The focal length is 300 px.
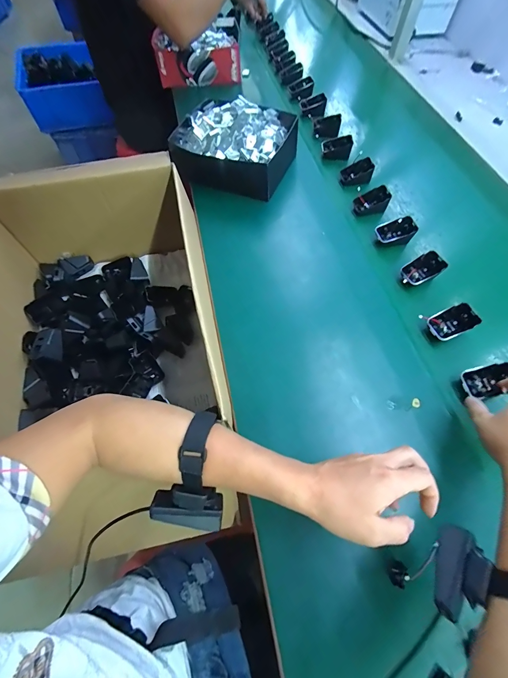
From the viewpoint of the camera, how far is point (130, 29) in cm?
107.3

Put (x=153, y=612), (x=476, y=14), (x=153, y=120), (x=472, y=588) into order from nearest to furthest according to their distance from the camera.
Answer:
(x=472, y=588), (x=153, y=612), (x=476, y=14), (x=153, y=120)

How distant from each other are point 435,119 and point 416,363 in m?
1.11

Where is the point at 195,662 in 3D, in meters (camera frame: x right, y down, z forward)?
(-0.070, 0.387, 0.359)

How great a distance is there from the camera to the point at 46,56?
57.22 inches

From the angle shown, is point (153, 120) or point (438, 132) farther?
point (153, 120)

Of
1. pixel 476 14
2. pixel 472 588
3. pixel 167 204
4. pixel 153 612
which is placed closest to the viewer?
pixel 472 588

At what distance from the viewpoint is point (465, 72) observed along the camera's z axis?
0.96 metres

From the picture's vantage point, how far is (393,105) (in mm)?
1135

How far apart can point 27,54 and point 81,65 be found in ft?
0.75

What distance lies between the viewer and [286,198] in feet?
2.17

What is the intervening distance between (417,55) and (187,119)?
3.014ft

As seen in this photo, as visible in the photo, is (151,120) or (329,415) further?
(151,120)

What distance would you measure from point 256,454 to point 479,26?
1565 mm

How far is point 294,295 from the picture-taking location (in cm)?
54.4

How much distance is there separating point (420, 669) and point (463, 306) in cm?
45.8

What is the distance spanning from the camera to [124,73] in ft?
4.03

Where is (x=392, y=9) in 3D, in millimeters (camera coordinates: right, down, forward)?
(462, -1097, 1000)

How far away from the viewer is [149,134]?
1.45m

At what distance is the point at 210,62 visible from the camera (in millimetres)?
855

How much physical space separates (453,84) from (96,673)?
4.724 feet

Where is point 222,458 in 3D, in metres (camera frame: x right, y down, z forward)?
(-0.030, 0.115, 0.287)

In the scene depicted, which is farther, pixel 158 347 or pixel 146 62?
pixel 146 62
